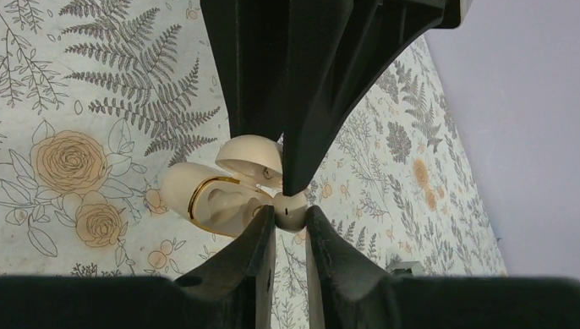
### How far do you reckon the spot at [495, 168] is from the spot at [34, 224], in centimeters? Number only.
65

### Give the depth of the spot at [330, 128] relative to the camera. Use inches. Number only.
6

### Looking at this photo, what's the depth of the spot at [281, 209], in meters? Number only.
0.14

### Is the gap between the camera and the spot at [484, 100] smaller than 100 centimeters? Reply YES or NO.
YES

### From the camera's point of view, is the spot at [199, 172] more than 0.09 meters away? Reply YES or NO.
YES

